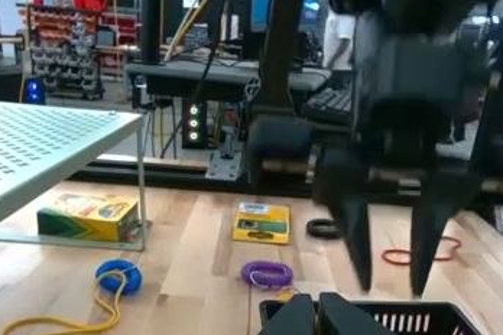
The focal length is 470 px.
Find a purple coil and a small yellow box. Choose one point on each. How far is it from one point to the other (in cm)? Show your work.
Purple coil: at (268, 275), depth ~ 50.4 cm
Small yellow box: at (83, 217), depth ~ 54.8 cm
Offset in the image plane ~ 22.7 cm
Depth offset = 54.8 - 50.4 = 4.4 cm
Total distance = sqrt(offset in the image plane**2 + depth offset**2) = sqrt(22.7**2 + 4.4**2) = 23.1 cm
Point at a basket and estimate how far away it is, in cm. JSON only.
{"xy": [432, 325], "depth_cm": 37.5}
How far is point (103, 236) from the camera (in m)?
0.55
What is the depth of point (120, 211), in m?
0.58
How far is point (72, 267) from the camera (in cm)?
48.8
